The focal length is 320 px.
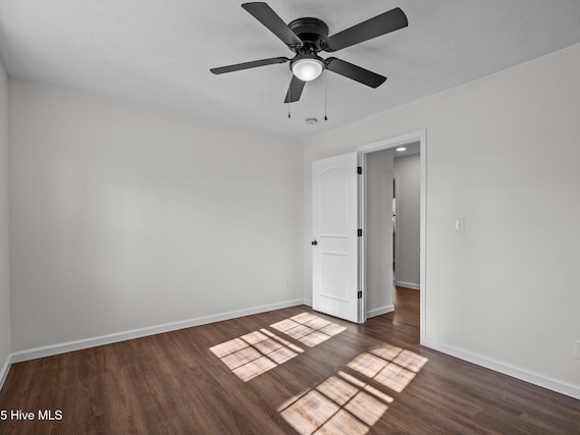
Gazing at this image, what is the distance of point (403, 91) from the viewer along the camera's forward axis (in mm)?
3073

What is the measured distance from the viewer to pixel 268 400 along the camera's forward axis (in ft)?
7.40

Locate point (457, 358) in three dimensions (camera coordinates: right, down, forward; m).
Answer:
(1.54, 1.30, 2.92)

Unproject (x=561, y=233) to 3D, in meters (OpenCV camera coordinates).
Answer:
(2.01, 0.12, 2.34)

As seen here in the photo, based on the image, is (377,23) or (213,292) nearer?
(377,23)

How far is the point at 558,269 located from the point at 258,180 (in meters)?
3.34

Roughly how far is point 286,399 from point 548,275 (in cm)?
217

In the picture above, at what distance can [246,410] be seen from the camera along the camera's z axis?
7.07 ft

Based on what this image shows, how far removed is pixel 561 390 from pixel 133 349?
11.9ft

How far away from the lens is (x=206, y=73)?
2762 millimetres

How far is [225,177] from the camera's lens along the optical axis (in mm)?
4141

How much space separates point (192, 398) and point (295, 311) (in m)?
2.32

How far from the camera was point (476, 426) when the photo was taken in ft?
6.38

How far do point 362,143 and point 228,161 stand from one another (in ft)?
5.64

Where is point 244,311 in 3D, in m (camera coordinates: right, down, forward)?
(-0.61, 1.25, 4.26)

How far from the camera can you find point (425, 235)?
323 cm

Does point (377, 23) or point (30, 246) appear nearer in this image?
point (377, 23)

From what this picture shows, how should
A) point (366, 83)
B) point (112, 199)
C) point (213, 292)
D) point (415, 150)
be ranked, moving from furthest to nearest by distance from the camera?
point (415, 150)
point (213, 292)
point (112, 199)
point (366, 83)

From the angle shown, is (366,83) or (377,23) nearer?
(377,23)

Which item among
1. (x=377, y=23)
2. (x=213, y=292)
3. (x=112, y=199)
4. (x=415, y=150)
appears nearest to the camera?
(x=377, y=23)

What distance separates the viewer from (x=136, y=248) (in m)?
3.48

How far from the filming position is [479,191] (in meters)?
2.82

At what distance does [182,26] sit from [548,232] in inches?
119
